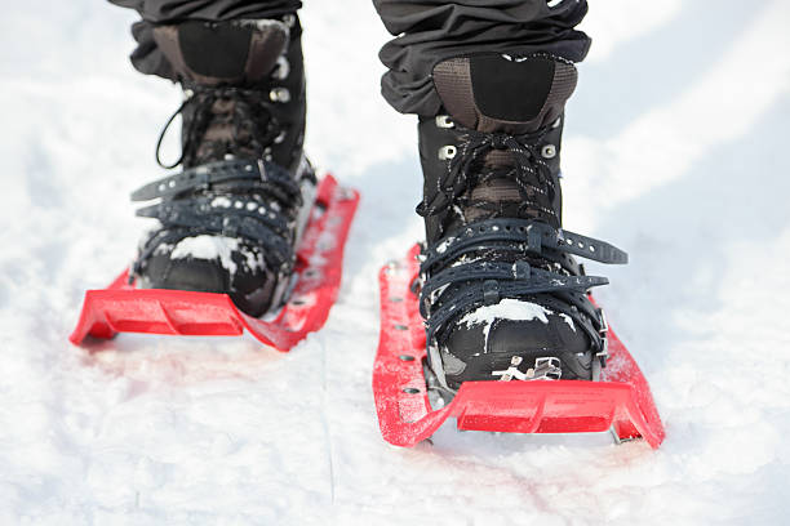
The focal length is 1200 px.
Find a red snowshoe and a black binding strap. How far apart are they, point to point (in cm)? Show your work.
Red snowshoe: pixel (497, 399), depth ≈ 68.9 cm
Black binding strap: pixel (510, 273), depth ≈ 75.6 cm
Difference in the image plane ≈ 7.3 cm
Depth difference = 75.6 − 68.9 = 6.7 cm
Distance = √(difference in the image plane² + depth difference²) = √(7.3² + 6.7²) = 9.9 cm
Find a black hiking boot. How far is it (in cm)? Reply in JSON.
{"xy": [505, 227], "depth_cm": 78.0}
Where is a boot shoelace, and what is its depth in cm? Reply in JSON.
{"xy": [500, 241], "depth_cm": 78.3}
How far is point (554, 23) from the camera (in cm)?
75.0
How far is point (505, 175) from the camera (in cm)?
79.7
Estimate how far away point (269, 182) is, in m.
0.936
